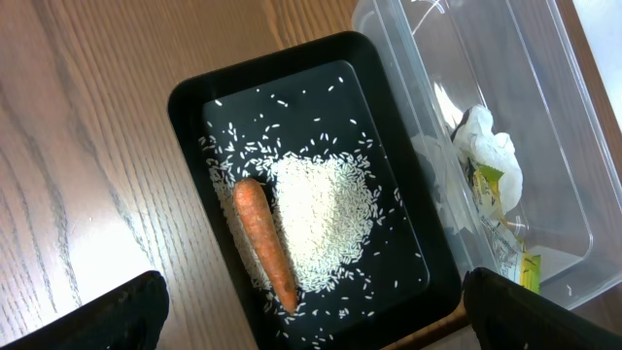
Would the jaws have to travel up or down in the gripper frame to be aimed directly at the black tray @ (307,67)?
It's up.
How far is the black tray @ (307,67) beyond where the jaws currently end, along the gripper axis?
Still 25.0 centimetres.
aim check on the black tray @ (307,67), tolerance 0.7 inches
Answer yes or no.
No
